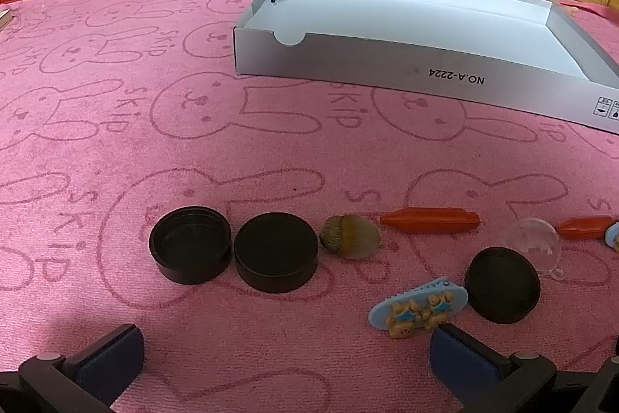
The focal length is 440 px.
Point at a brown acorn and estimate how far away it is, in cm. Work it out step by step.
Location: (349, 236)
Edges: (319, 237), (379, 237)
Span in the image = 379 - 319 = 60 px
Actual span ~ 2.5 cm
Depth = focal length * actual span / span in the image = 440 * 2.5 / 60 = 18.3 cm
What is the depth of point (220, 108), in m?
0.262
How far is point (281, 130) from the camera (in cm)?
24.5
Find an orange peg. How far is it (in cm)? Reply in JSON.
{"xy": [411, 220], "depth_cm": 18.8}
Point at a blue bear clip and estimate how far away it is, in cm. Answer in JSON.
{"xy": [431, 303], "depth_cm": 15.3}
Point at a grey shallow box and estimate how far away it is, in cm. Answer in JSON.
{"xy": [405, 31], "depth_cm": 35.3}
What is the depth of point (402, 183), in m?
0.215
